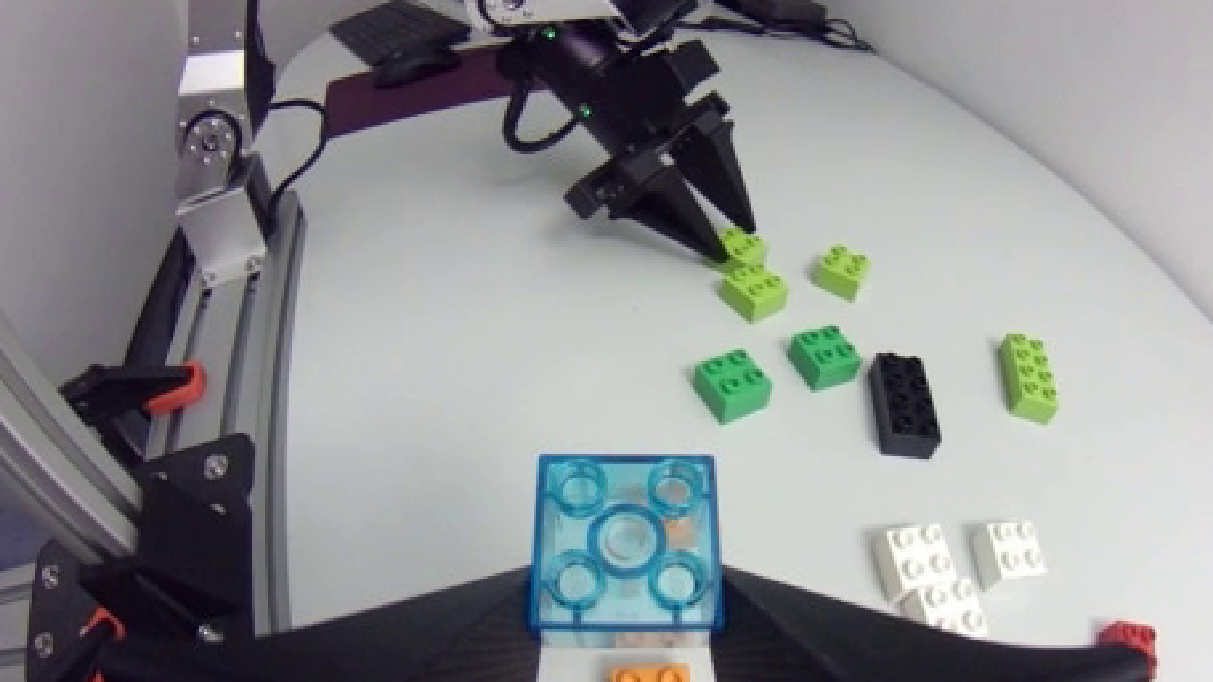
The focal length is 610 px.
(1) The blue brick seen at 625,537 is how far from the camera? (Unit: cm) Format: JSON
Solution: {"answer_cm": 10.6}
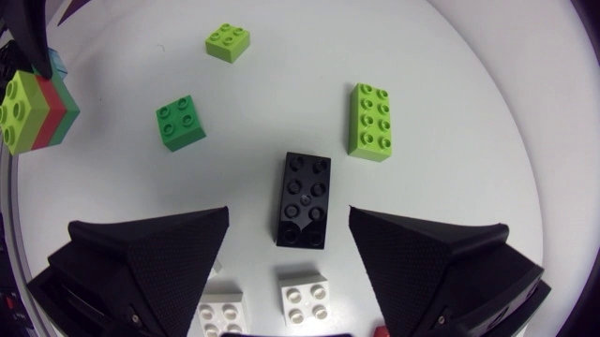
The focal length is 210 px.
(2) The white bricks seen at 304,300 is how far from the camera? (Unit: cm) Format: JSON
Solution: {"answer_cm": 11.6}
